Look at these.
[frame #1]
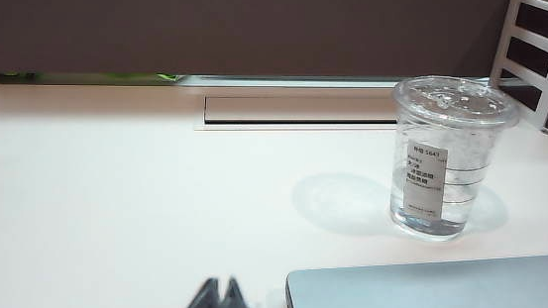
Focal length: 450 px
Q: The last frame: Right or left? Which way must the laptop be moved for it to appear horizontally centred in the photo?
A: left
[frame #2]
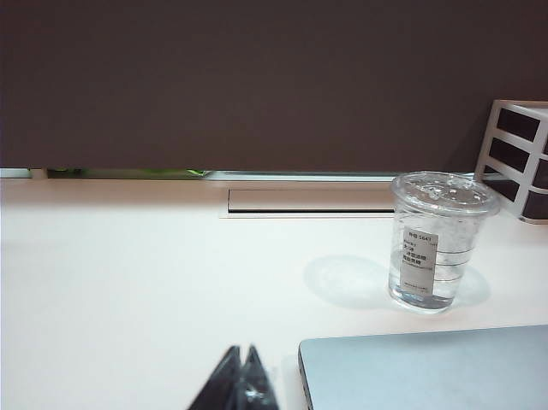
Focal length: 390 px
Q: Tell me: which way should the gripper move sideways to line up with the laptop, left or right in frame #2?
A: right
